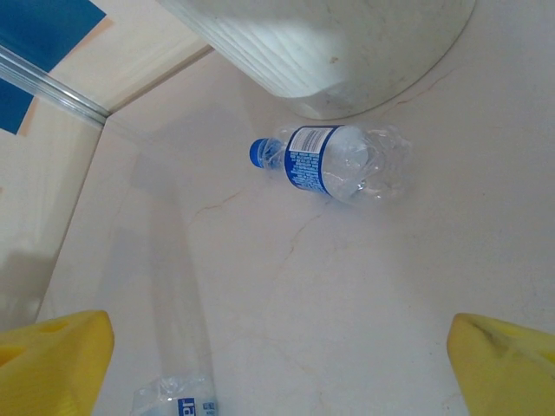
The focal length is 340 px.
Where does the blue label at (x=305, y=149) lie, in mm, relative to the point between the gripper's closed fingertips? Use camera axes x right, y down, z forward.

(21, -79, 168)

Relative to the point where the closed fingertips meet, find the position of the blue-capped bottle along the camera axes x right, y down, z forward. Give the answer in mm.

(52, -64, 141)

